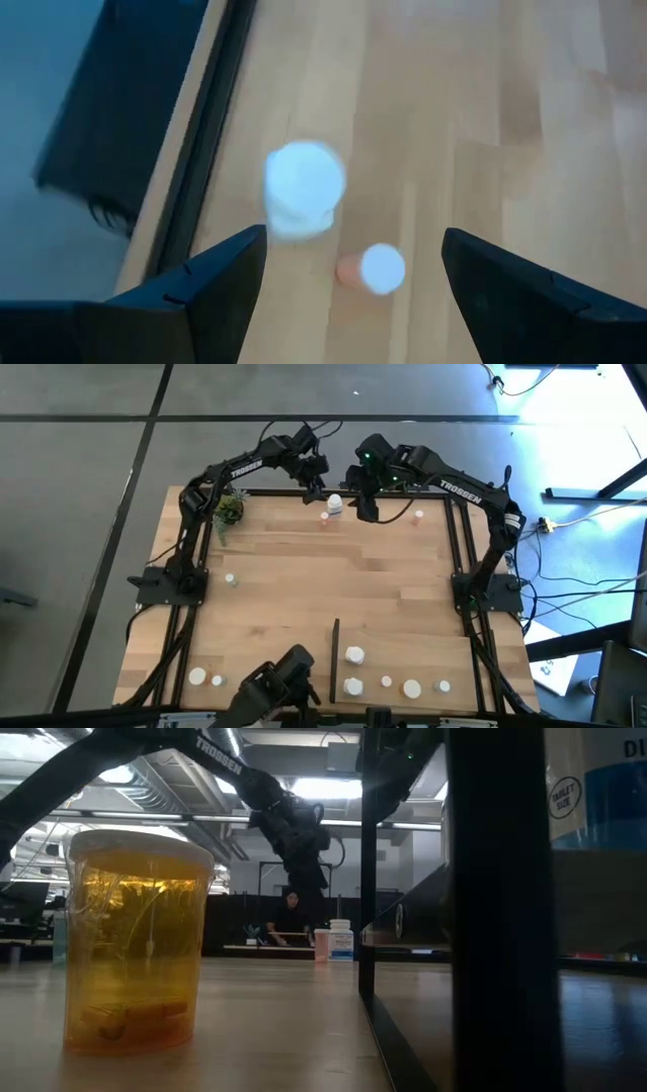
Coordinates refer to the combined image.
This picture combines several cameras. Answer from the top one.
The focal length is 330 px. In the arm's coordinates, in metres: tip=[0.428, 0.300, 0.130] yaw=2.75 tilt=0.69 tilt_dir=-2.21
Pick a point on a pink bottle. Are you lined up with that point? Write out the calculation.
Pink bottle: pixel (369, 268)
Where the gripper would land if it went straight down: (304, 269)
Error right in the image ~ 0.028 m
Error up in the image ~ -0.002 m
Image right, in the arm's axes = (cos(yaw), sin(yaw)) = (cos(2.75), sin(2.75)) = (-0.924, 0.382)
Image up, in the arm's axes = (-sin(yaw), cos(yaw)) = (-0.382, -0.924)
Move = error right * image right + error up * image up = 0.028 * (-0.924, 0.382) + (-0.002) * (-0.382, -0.924) = (-0.025, 0.013) m
Goal = tip + move = (0.428, 0.300) + (-0.025, 0.013) = (0.403, 0.313) m
Distance to move = sqrt((-0.025)**2 + 0.013**2) = 0.028 m
Lined up (within 0.02 m)? 0.028 >= 0.02, so no
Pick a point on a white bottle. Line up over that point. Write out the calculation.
White bottle: pixel (302, 187)
Where the gripper would land if it went straight down: (304, 269)
Error right in the image ~ -0.013 m
Error up in the image ~ 0.034 m
Image right, in the arm's axes = (cos(yaw), sin(yaw)) = (cos(2.75), sin(2.75)) = (-0.924, 0.382)
Image up, in the arm's axes = (-sin(yaw), cos(yaw)) = (-0.382, -0.924)
Move = error right * image right + error up * image up = -0.013 * (-0.924, 0.382) + 0.034 * (-0.382, -0.924) = (-0.001, -0.036) m
Goal = tip + move = (0.428, 0.300) + (-0.001, -0.036) = (0.427, 0.264) m
Distance to move = sqrt((-0.001)**2 + (-0.036)**2) = 0.036 m
Already lined up (within 0.02 m)? 0.036 >= 0.02, so no
